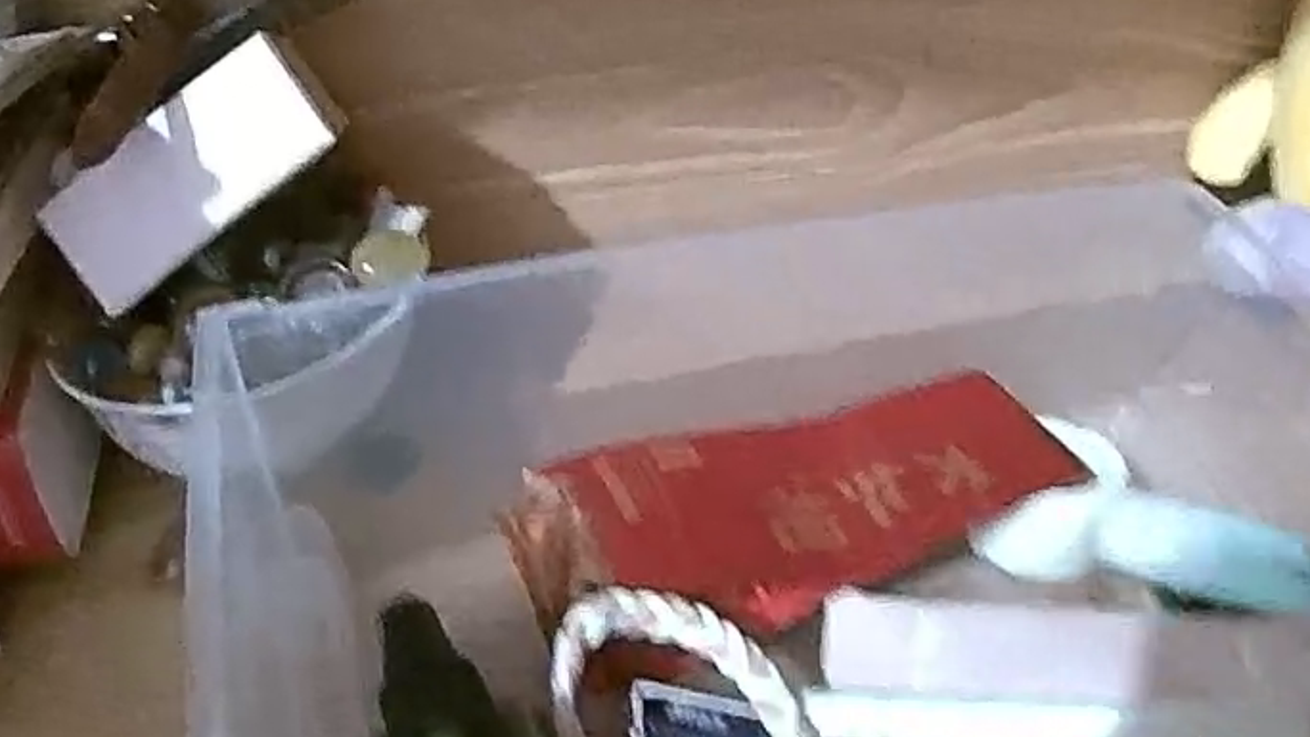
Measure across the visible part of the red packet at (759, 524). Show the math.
Physical size ~ 13.2 cm
Endpoints: (522, 573), (1078, 460)
Size in the image = sqrt((1078 - 522)**2 + (573 - 460)**2) = 567 px
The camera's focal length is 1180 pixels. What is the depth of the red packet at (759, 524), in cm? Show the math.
Distance = focal length * physical size / size in the image = 1180 * 13.2 / 567 = 27.5 cm
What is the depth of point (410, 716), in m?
0.212
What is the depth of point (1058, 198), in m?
0.290
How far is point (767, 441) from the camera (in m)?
0.287
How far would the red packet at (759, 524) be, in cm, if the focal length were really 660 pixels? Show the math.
Distance = focal length * physical size / size in the image = 660 * 13.2 / 567 = 15.4 cm
